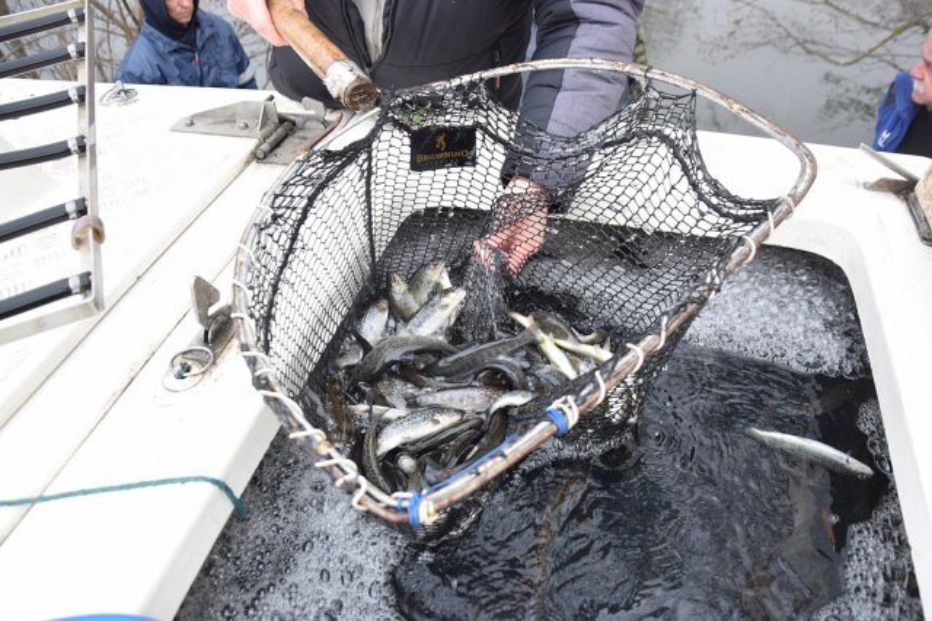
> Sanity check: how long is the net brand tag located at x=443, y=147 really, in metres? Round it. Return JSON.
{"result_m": 0.07}
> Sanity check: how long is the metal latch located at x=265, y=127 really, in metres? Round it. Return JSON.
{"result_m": 0.20}
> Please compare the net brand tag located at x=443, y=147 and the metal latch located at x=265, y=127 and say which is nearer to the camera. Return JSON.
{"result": "net brand tag"}
